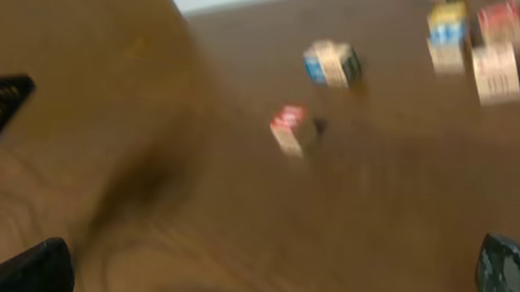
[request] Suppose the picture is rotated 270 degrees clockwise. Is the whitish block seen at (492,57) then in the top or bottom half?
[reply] top
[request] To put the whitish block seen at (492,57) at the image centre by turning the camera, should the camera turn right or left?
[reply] right
